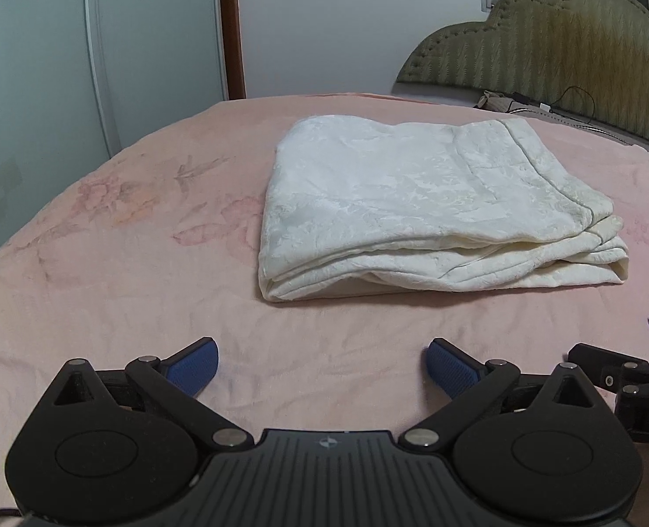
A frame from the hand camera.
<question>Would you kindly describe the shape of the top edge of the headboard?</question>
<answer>The top edge of the headboard is curved and scalloped.</answer>
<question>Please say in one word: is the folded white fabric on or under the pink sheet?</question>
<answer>On</answer>
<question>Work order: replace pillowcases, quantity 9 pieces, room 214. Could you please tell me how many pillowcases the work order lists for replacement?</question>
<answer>9 pieces</answer>
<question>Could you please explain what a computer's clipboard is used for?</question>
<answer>It temporarily stores copied or cut data so that it can be pasted elsewhere.</answer>
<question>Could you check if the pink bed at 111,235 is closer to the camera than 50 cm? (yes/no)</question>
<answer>Yes</answer>
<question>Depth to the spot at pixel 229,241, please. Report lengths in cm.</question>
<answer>22.2 cm</answer>
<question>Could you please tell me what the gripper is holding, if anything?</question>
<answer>The gripper is not holding anything.</answer>
